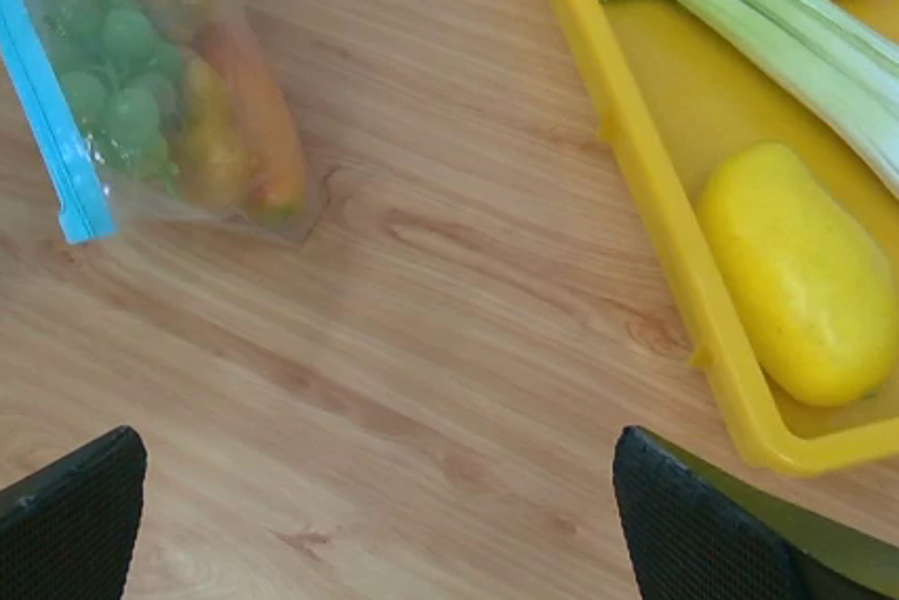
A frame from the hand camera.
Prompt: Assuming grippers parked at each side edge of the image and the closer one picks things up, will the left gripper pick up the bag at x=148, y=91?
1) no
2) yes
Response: 2) yes

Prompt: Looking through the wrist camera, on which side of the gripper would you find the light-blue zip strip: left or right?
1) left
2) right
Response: 1) left

